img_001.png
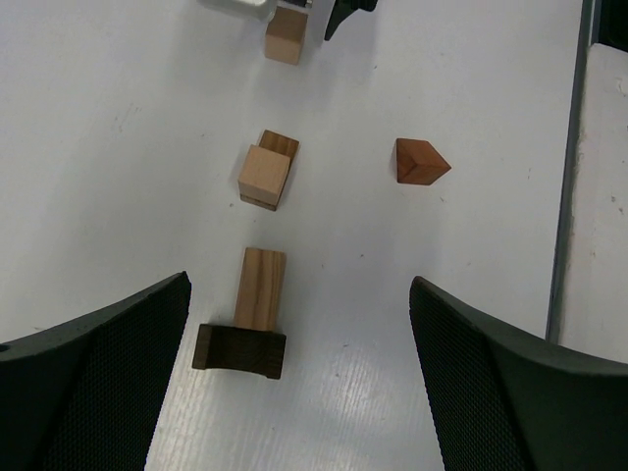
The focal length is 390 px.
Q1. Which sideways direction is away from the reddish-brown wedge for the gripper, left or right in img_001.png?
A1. Left.

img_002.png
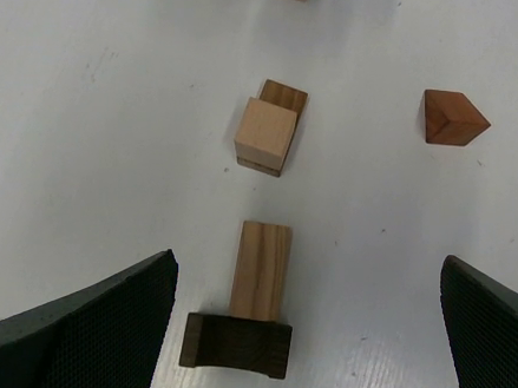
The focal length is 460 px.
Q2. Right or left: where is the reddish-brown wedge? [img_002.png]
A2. Right.

